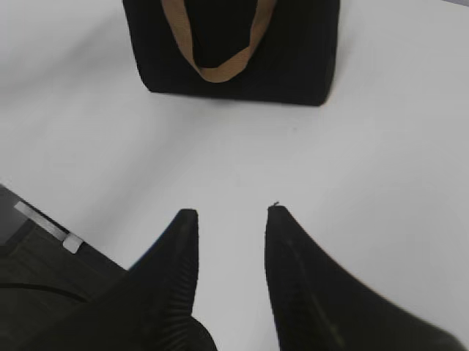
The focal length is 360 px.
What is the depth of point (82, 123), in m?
0.49
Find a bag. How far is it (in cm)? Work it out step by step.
Position in the image: (293, 52)
Endpoints: (133, 53), (335, 53)
Size in pixels = 335 - 133 = 202 px
Physical size ~ 24.1 cm
Distance = focal length * physical size / size in pixels = 360 * 24.1 / 202 = 43.0 cm
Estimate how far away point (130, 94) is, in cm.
50.4
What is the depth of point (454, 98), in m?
0.44
